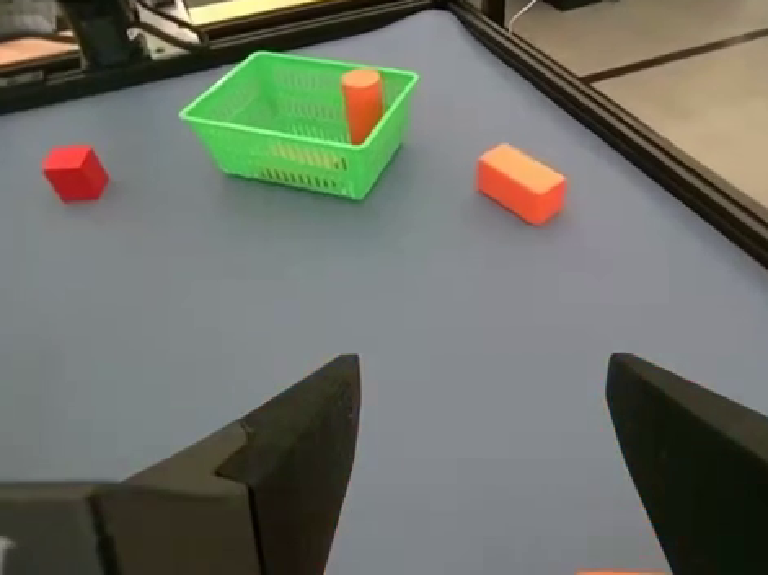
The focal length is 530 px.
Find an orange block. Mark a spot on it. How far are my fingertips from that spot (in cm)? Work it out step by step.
Where the fingertips would meet: at (485, 373), depth ≈ 10.9 cm
Orange block: at (520, 181), depth ≈ 35.9 cm
Forward = object depth − fingertip depth = 35.9 − 10.9 = 25.0 cm
Right of the fingertips ≈ 4.9 cm
Down from the fingertips ≈ -8.8 cm
Total distance = √(forward² + right² + down²) = √(25.0² + 4.9² + (-8.8)²) = 27.0 cm
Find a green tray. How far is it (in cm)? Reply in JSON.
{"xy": [297, 119], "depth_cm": 46.5}
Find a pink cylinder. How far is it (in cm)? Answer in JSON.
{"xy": [361, 103], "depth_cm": 40.1}
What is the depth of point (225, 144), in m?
0.39
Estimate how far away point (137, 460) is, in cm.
25.9
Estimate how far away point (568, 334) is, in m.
0.31
